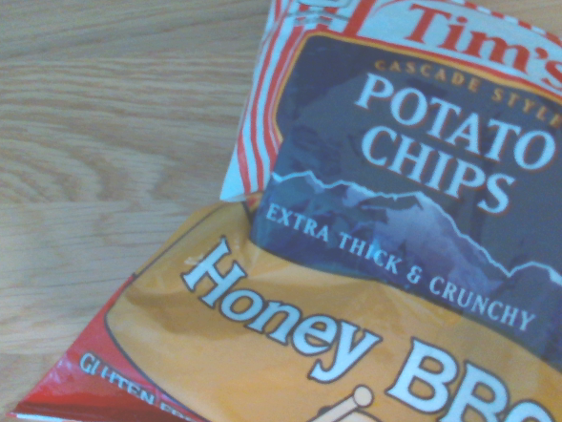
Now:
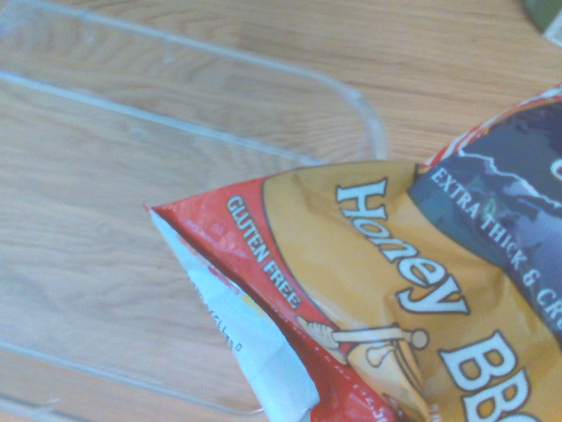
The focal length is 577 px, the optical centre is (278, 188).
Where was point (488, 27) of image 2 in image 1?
out of view
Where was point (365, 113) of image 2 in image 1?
out of view
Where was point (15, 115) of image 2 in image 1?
out of view
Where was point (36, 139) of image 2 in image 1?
out of view
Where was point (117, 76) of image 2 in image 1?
out of view
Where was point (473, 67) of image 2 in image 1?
out of view
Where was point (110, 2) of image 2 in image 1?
out of view
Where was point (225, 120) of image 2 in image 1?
out of view
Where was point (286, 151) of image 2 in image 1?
out of view
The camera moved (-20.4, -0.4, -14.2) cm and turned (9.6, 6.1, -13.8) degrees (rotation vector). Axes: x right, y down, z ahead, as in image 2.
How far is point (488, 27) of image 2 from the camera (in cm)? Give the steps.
Same point in image 1: out of view, so can't triangulate
Depth ≈ 37.8 cm
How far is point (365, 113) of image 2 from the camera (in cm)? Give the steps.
Same point in image 1: out of view, so can't triangulate
Depth ≈ 35.7 cm
